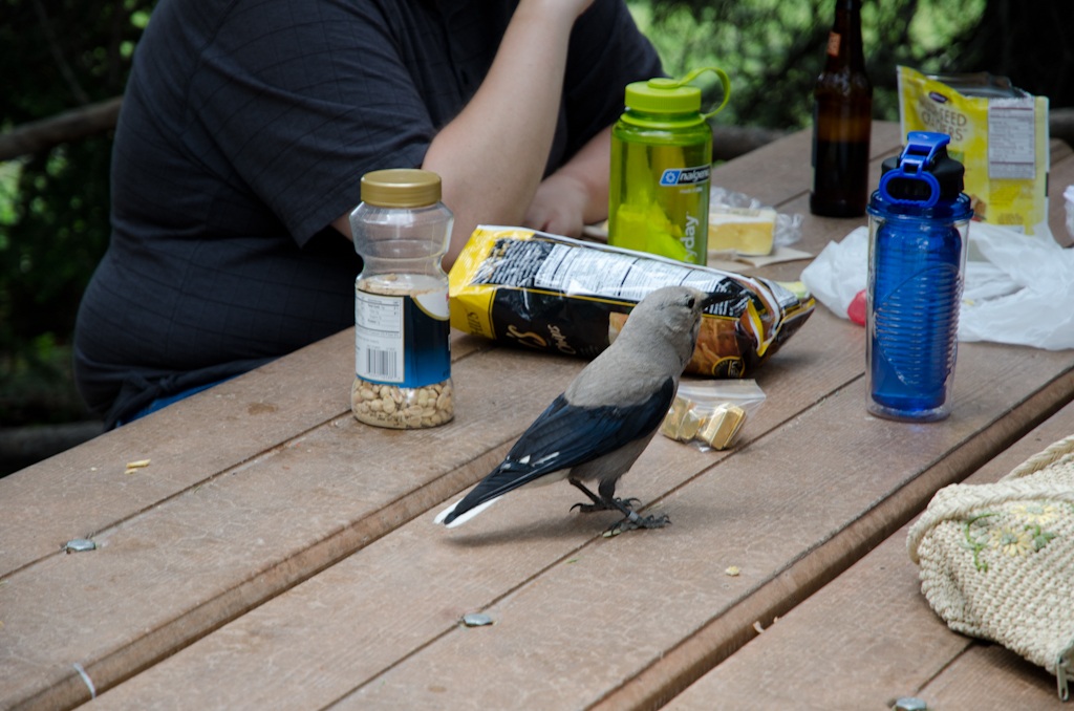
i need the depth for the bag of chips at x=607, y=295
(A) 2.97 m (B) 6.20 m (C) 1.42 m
(C)
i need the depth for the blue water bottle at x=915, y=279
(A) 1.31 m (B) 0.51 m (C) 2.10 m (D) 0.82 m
(A)
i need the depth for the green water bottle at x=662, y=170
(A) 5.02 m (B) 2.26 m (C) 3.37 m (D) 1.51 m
(D)
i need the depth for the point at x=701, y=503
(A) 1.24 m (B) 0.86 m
(A)
